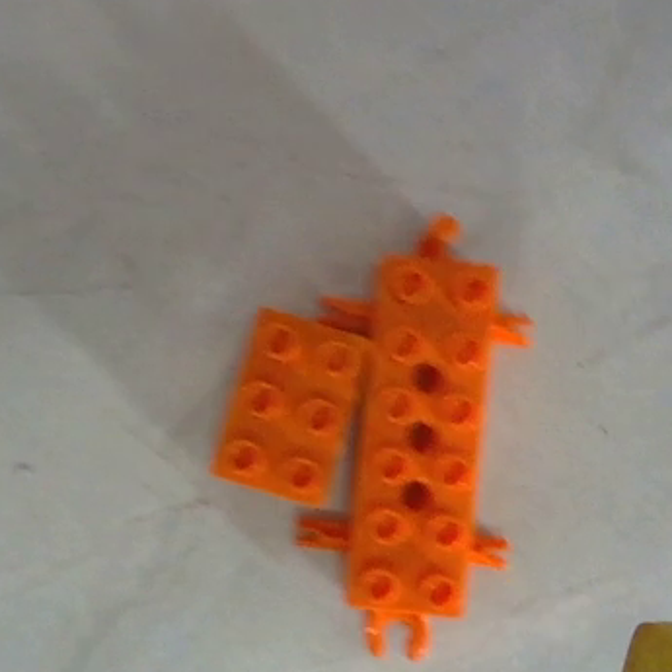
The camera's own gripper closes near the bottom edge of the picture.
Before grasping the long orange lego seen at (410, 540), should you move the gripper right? yes
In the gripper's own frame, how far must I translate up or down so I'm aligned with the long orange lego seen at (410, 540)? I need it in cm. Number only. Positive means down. 5.6
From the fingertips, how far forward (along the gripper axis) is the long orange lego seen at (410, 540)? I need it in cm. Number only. 9.7
